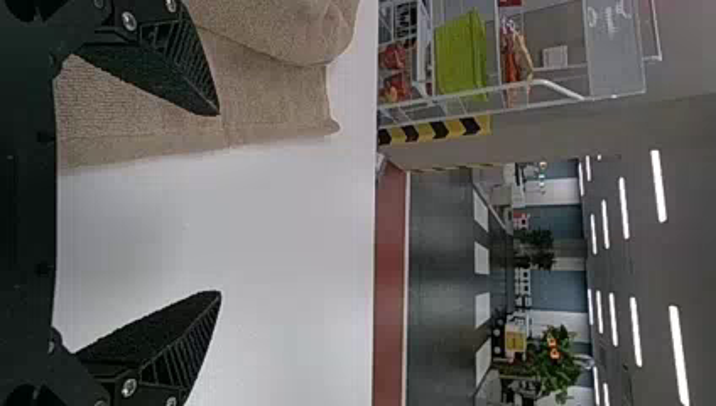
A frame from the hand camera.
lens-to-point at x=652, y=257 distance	5.96 m
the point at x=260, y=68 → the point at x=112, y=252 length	0.20 m
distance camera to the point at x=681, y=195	4.74 m
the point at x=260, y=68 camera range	0.34 m
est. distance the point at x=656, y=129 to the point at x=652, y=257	5.10 m
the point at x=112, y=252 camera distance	0.21 m
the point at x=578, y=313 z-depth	11.54 m
